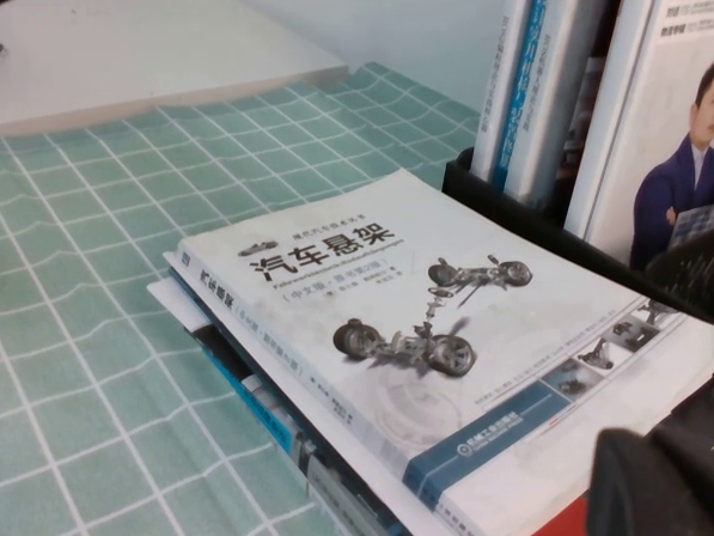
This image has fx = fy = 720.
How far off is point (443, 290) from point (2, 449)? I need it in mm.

269mm

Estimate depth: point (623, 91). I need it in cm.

44.1cm

